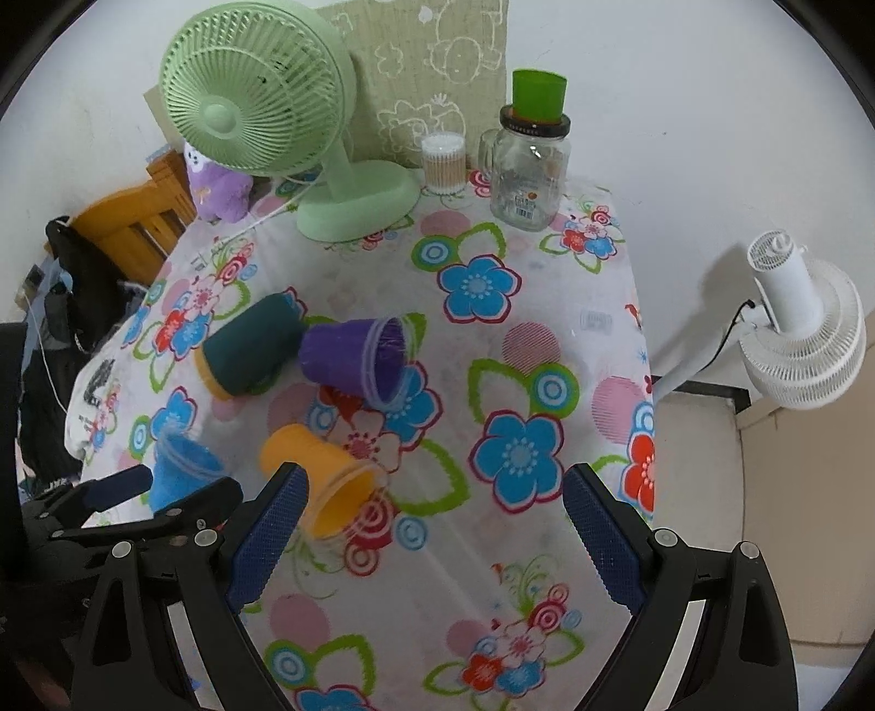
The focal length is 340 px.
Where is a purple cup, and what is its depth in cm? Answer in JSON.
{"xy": [356, 359], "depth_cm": 23.9}
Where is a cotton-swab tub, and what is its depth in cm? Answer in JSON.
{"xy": [442, 164], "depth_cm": 36.8}
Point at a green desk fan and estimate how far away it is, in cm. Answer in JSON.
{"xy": [307, 143], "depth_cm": 23.8}
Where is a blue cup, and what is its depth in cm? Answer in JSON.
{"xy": [184, 471], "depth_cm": 21.7}
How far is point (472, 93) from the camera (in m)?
0.328
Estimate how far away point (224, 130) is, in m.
0.199
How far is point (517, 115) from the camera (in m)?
0.254
